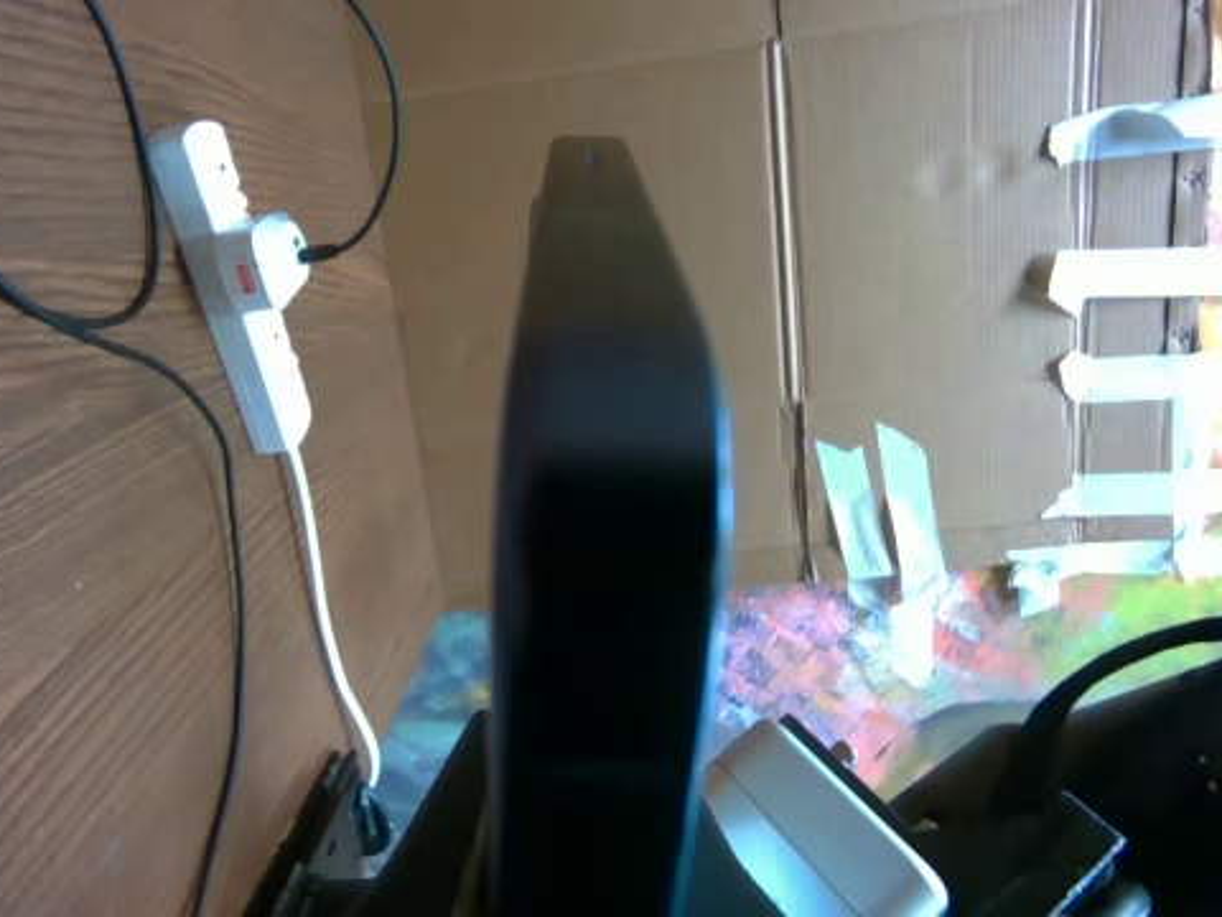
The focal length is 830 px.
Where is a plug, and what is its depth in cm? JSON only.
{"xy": [240, 250], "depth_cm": 46.6}
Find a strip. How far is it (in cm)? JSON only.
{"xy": [1095, 271], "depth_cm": 88.4}
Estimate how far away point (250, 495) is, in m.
0.534
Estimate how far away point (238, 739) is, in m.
0.486
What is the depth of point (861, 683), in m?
1.025
